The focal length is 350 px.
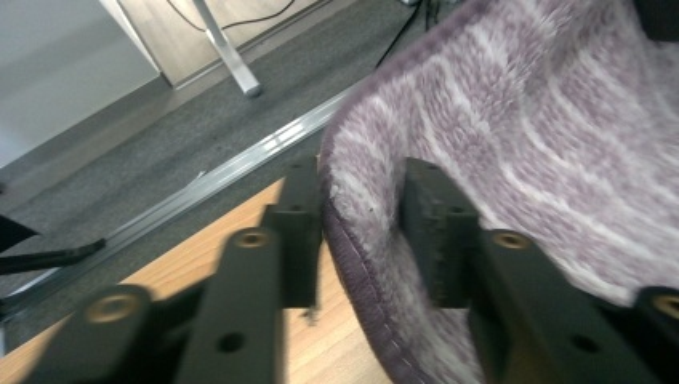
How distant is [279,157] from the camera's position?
1.165 m

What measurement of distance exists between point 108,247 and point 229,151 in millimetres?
492

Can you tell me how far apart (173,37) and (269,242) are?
1825 mm

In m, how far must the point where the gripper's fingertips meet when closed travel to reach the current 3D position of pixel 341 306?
0.182

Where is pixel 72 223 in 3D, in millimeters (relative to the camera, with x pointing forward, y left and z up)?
(1174, 909, -106)

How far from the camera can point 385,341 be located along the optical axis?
0.298 ft

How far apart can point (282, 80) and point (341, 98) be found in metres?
0.260

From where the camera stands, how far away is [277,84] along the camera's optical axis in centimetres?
133.4

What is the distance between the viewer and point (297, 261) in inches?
3.07

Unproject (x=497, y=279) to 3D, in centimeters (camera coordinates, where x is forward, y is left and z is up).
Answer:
(6.2, -2.8, -1.6)

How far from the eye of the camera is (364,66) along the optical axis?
1.311 meters

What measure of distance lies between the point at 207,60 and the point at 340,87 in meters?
0.614

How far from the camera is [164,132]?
4.276 ft

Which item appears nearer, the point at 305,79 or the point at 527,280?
the point at 527,280

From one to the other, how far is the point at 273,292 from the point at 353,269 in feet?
0.113

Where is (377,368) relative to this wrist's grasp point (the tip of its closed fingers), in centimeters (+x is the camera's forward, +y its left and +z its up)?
(13.4, -1.7, -12.4)

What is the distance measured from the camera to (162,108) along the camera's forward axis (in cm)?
136.9

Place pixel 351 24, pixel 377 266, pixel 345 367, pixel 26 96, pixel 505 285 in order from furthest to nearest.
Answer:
pixel 351 24 > pixel 26 96 > pixel 345 367 > pixel 377 266 > pixel 505 285

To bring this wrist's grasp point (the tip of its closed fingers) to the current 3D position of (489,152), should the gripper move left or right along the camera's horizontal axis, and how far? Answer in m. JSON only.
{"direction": "right", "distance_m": 0.046}

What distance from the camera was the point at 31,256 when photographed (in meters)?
0.981

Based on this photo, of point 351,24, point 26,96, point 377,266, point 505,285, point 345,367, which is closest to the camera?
point 505,285

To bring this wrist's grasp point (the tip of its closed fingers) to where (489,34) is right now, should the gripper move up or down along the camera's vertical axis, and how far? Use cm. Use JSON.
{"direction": "up", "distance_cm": 5.9}

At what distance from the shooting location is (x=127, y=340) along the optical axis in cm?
5.1

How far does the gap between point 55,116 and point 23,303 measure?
0.644 metres

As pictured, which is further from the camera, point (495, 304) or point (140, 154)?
point (140, 154)

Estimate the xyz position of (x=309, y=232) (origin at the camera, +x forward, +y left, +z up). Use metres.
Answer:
(0.079, 0.007, -0.009)

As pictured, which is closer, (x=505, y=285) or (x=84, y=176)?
(x=505, y=285)
